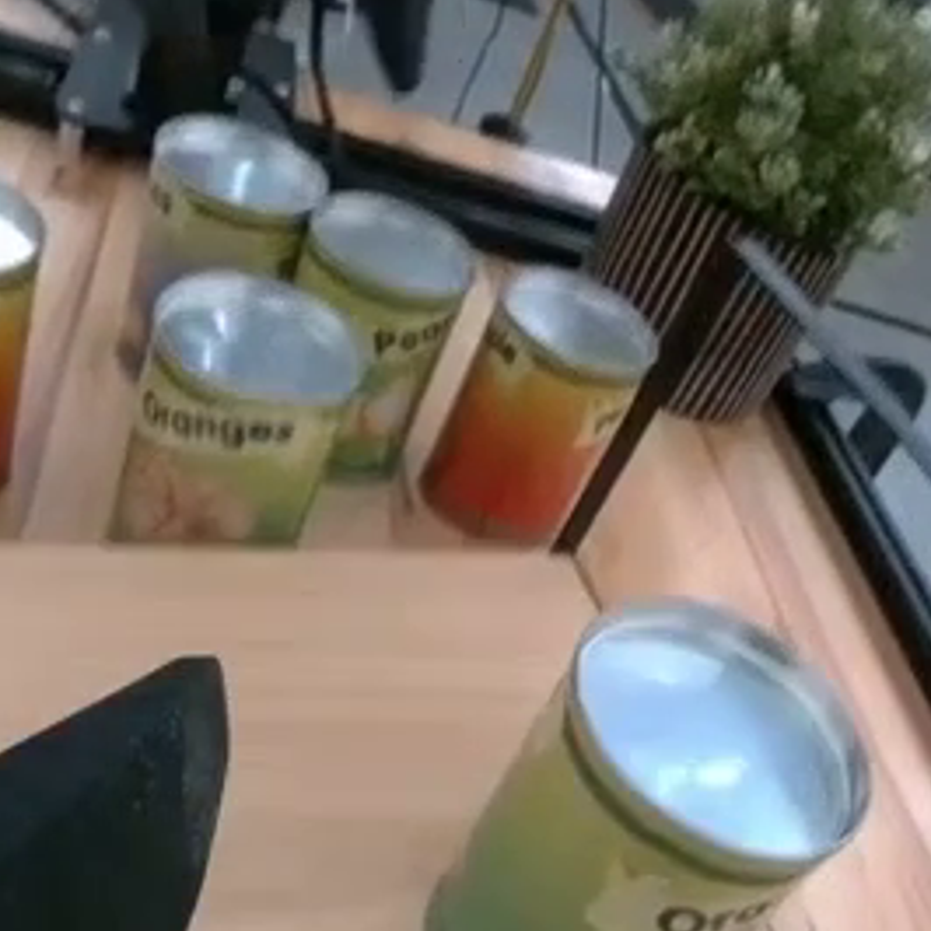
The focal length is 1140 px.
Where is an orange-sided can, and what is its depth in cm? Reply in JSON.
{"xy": [568, 351], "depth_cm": 43.8}
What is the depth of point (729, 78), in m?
0.536
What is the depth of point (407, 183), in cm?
70.1
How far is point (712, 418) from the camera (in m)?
0.637
